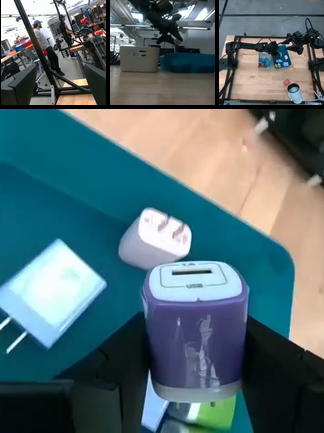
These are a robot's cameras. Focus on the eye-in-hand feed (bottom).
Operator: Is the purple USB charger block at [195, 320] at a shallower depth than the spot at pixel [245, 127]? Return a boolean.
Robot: True
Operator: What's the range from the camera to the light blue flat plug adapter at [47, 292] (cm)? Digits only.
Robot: 17.9
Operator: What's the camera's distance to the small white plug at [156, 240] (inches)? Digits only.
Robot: 8.1
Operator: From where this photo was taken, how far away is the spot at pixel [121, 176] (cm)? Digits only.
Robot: 22.0
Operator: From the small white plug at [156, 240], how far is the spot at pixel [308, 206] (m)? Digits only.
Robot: 0.280
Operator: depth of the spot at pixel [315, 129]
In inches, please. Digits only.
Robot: 14.6
